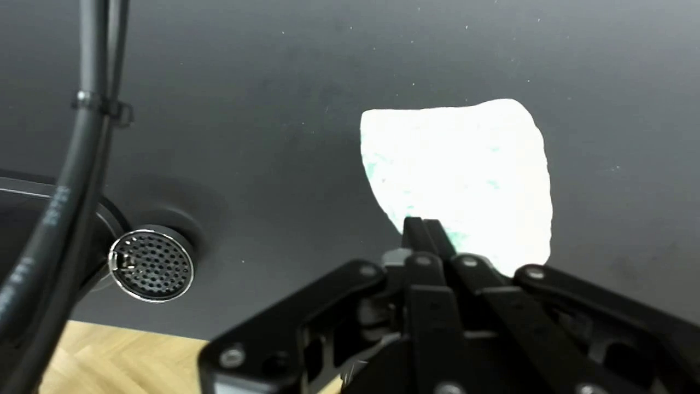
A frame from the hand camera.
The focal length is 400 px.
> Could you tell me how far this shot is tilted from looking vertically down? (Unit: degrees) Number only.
22
